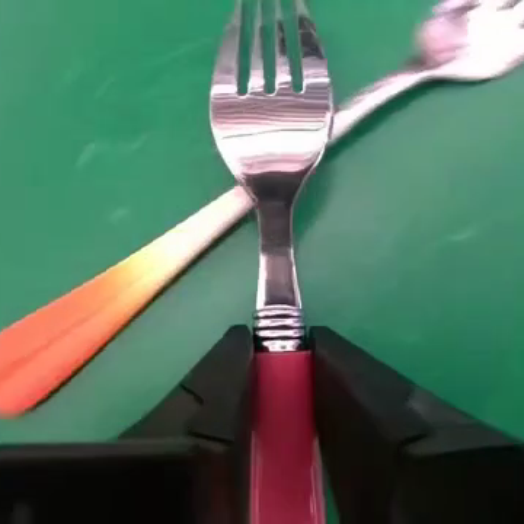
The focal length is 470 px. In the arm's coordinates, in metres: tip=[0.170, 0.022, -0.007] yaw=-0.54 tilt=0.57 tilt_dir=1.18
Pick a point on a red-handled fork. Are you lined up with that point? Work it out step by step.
Red-handled fork: pixel (275, 219)
Spot straight below the gripper: (282, 349)
Error right in the picture ~ 0.000 m
Error up in the picture ~ 0.028 m
Picture right, in the arm's axes = (cos(yaw), sin(yaw)) = (cos(-0.54), sin(-0.54)) = (0.858, -0.514)
Picture up, in the arm's axes = (-sin(yaw), cos(yaw)) = (0.514, 0.858)
Move = error right * picture right + error up * picture up = 0.000 * (0.858, -0.514) + 0.028 * (0.514, 0.858) = (0.014, 0.024) m
New position = tip + move = (0.170, 0.022) + (0.014, 0.024) = (0.184, 0.046) m
Distance to move = sqrt(0.014**2 + 0.024**2) = 0.028 m
Lined up (within 0.02 m)? 0.028 >= 0.02, so no
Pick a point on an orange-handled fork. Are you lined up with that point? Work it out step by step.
Orange-handled fork: pixel (111, 299)
Spot straight below the gripper: (282, 349)
Error right in the picture ~ -0.042 m
Error up in the picture ~ 0.012 m
Picture right, in the arm's axes = (cos(yaw), sin(yaw)) = (cos(-0.54), sin(-0.54)) = (0.858, -0.514)
Picture up, in the arm's axes = (-sin(yaw), cos(yaw)) = (0.514, 0.858)
Move = error right * picture right + error up * picture up = -0.042 * (0.858, -0.514) + 0.012 * (0.514, 0.858) = (-0.030, 0.032) m
New position = tip + move = (0.170, 0.022) + (-0.030, 0.032) = (0.140, 0.054) m
Distance to move = sqrt((-0.030)**2 + 0.032**2) = 0.044 m
Lined up (within 0.02 m)? 0.044 >= 0.02, so no
